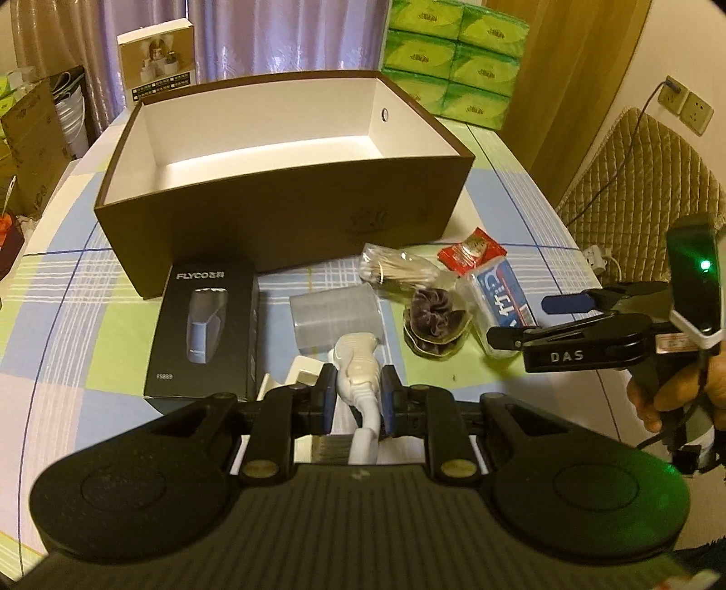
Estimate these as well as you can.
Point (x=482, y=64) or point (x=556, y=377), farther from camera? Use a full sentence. Of point (x=482, y=64) and point (x=556, y=377), the more distant from the viewpoint is point (x=482, y=64).
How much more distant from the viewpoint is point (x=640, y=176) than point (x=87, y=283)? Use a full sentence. The extra depth of point (x=640, y=176) over point (x=87, y=283) is 31 centimeters.
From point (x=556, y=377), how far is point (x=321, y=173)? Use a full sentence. The distance from point (x=556, y=377) to point (x=321, y=173) is 29 centimeters.
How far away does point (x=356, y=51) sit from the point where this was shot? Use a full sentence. The photo places point (x=356, y=51) at a depth of 119 centimeters.
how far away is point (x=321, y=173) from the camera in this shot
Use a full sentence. Seen from the camera, point (x=321, y=173) lies at a depth of 25 centimeters.
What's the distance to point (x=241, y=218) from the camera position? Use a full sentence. Point (x=241, y=218) sits 26 centimeters from the camera.
